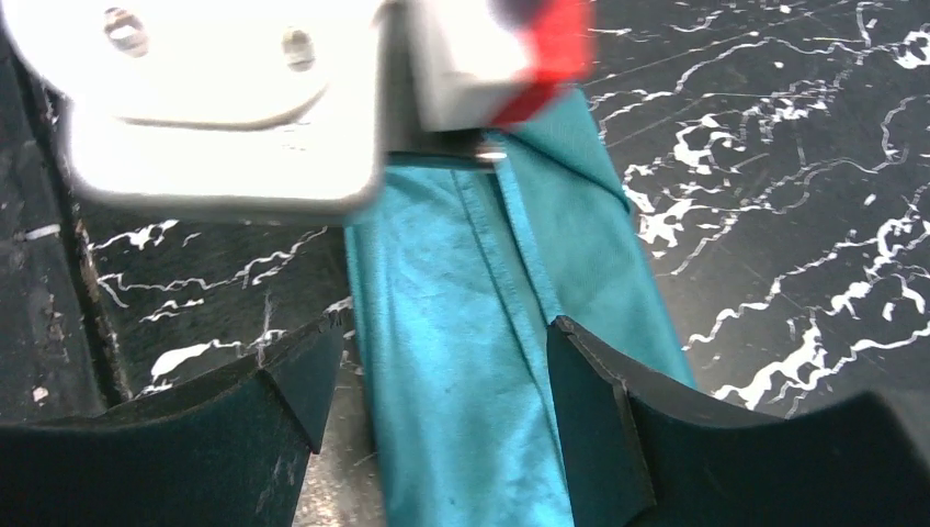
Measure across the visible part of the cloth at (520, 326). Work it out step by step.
Actual size ≈ 15.5 cm
Endpoints: (366, 383), (651, 279)
Size in the image = √((651 - 366)² + (383 - 279)²) = 303 px
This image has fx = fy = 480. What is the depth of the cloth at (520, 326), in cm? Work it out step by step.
Depth = focal length · actual size / size in the image = 480 · 15.5 / 303 = 24.6 cm
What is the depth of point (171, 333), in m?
0.219
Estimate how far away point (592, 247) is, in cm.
25.1
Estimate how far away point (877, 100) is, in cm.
30.9
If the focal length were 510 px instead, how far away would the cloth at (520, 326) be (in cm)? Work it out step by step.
Depth = focal length · actual size / size in the image = 510 · 15.5 / 303 = 26.1 cm
